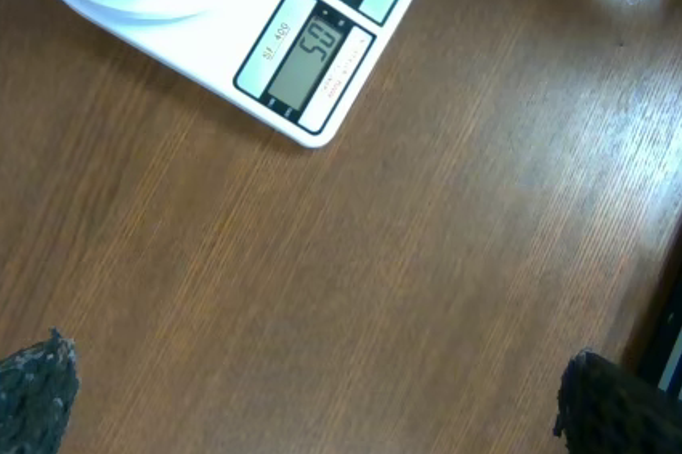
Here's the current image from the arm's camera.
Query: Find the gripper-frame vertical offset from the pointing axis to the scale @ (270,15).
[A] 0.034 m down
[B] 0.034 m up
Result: B
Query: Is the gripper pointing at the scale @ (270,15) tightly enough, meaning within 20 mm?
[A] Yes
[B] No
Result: B
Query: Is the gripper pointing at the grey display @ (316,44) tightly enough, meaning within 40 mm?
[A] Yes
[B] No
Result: A
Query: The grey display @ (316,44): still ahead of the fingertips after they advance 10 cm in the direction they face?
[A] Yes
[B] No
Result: A
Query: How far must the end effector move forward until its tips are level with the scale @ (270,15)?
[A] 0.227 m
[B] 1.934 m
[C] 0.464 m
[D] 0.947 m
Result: A
